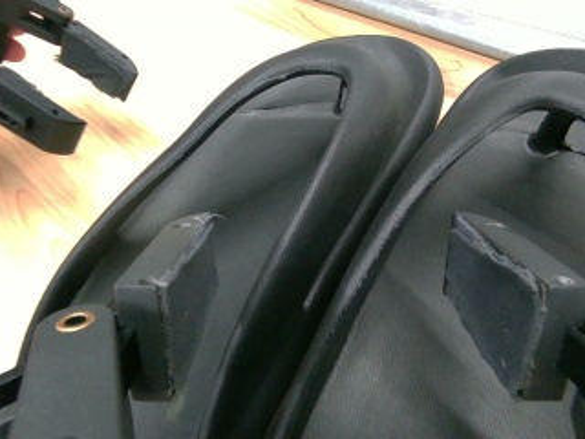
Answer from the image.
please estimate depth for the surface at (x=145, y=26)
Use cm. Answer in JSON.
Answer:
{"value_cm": 33.2}
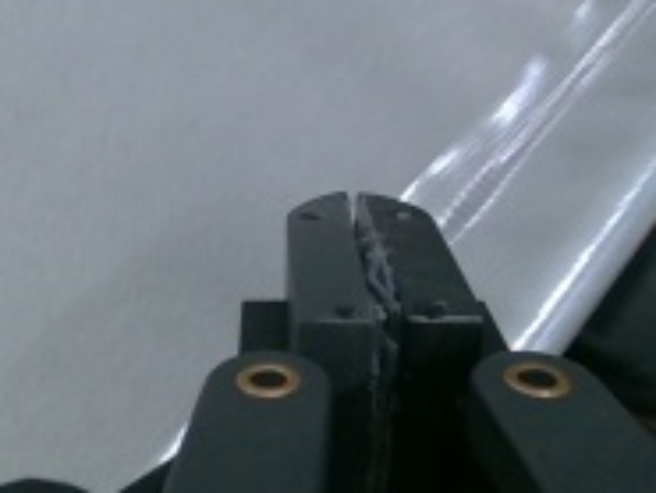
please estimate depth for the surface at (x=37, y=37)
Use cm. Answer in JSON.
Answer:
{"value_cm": 14.4}
